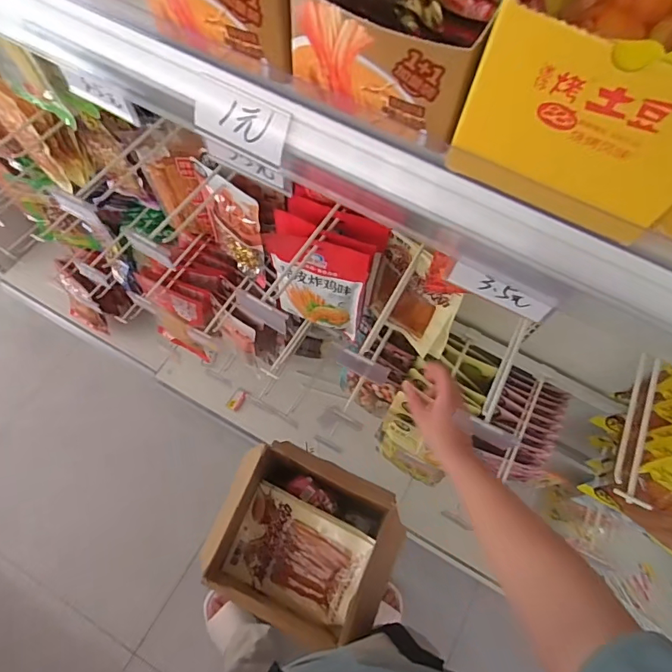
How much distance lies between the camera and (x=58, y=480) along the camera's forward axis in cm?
187.4

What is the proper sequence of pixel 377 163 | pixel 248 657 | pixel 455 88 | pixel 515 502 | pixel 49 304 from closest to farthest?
pixel 455 88 < pixel 377 163 < pixel 515 502 < pixel 248 657 < pixel 49 304

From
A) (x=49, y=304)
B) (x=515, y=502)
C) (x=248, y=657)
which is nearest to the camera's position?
(x=515, y=502)

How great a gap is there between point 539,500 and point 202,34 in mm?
1583

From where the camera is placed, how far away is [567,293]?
11.67 inches

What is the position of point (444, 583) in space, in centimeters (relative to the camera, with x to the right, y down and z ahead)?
(33.7, 76.9, 142.5)

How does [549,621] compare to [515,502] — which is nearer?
[549,621]

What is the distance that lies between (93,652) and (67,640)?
95 millimetres

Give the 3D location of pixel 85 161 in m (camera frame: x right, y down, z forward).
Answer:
(-0.548, -0.383, 1.000)

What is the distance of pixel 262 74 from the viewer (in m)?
0.283

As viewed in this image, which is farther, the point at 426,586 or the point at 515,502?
the point at 426,586

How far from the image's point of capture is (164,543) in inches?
65.99

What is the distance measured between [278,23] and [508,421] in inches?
34.22

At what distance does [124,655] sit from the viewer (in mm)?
1460

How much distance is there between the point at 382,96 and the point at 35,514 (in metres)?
2.129

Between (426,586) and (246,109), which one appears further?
(426,586)

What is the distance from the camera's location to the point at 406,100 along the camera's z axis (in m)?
0.245

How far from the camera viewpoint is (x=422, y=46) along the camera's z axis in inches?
8.56

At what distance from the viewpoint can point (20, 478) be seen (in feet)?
6.099

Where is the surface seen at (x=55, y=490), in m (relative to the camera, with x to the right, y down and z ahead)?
(-1.140, 0.625, 1.856)

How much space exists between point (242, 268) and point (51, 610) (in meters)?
1.426

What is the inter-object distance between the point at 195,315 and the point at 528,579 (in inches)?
32.37

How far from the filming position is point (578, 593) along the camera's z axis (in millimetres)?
486
